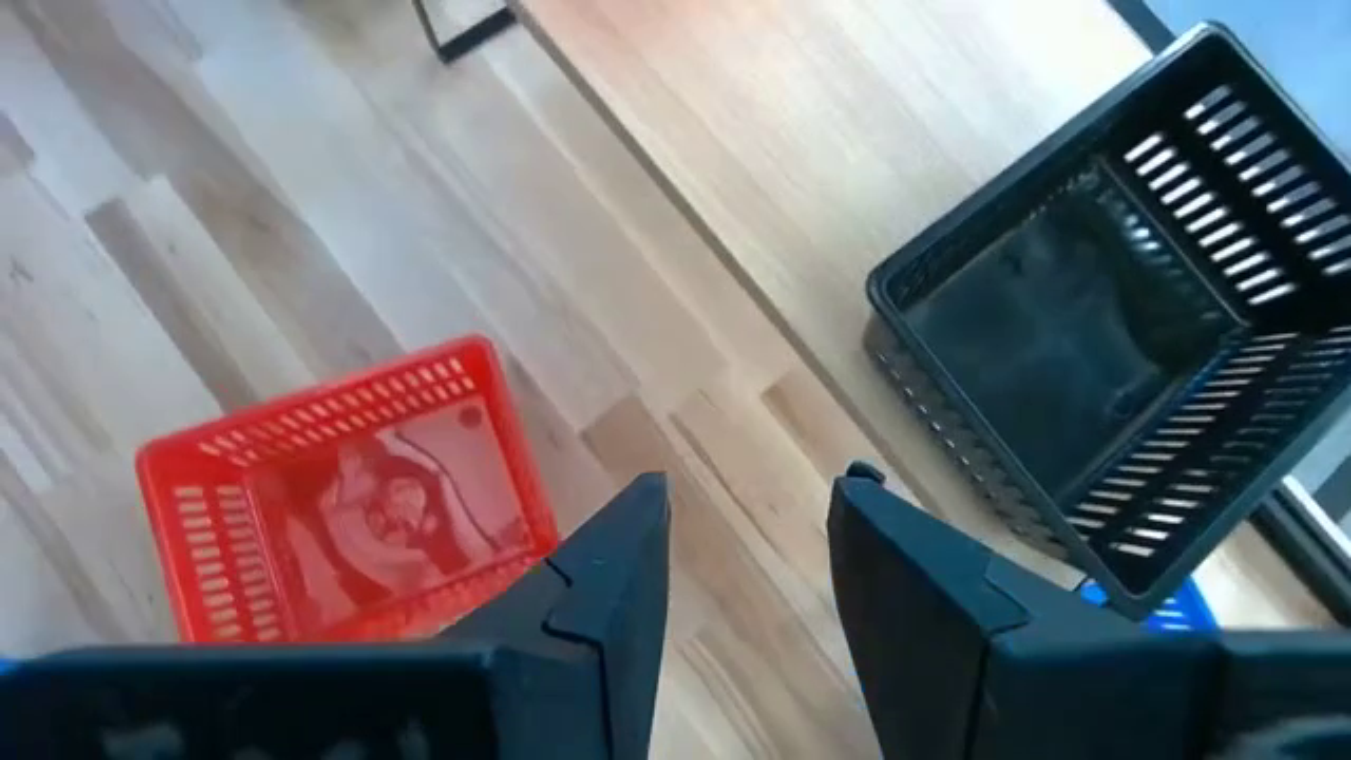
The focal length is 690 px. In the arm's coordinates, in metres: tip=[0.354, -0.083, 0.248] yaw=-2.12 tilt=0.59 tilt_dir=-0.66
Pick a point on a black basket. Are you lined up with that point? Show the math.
Black basket: at (1117, 362)
Spot straight below the gripper: (667, 530)
Offset right in the image: about 0.155 m
Offset up in the image: about 0.059 m
Image right, in the arm's axes = (cos(yaw), sin(yaw)) = (cos(-2.12), sin(-2.12)) = (-0.522, -0.853)
Image up, in the arm's axes = (-sin(yaw), cos(yaw)) = (0.853, -0.522)
Move = offset right * image right + offset up * image up = 0.155 * (-0.522, -0.853) + 0.059 * (0.853, -0.522) = (-0.031, -0.163) m
New position = tip + move = (0.354, -0.083) + (-0.031, -0.163) = (0.323, -0.246) m
Distance to move = sqrt((-0.031)^2 + (-0.163)^2) = 0.166 m
Lined up (within 0.02 m)? 0.166 >= 0.02, so no
